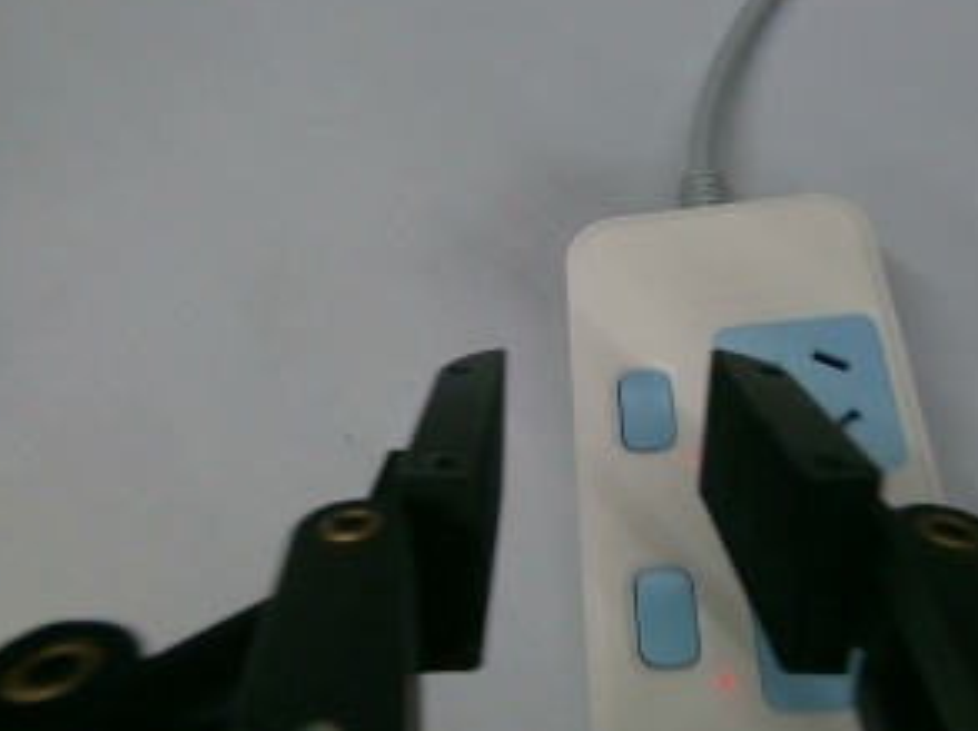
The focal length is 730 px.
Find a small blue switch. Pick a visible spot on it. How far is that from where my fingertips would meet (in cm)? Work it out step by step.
Where the fingertips would meet: at (590, 395), depth ≈ 11.2 cm
Small blue switch: at (665, 592), depth ≈ 13.8 cm
Forward = object depth - fingertip depth = 13.8 - 11.2 = 2.6 cm
Right of the fingertips ≈ 1.6 cm
Down from the fingertips ≈ 3.9 cm
Total distance = sqrt(forward^2 + right^2 + down^2) = sqrt(2.6^2 + 1.6^2 + 3.9^2) = 5.0 cm
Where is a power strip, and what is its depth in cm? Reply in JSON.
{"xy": [752, 278], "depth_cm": 16.2}
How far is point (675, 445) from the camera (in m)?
0.150
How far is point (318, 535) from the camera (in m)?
0.068
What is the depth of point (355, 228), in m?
0.224
